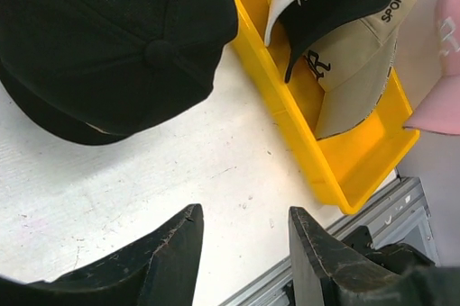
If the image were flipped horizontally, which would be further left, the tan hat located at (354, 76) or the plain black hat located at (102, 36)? the tan hat
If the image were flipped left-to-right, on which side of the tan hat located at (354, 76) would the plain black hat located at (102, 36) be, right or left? right
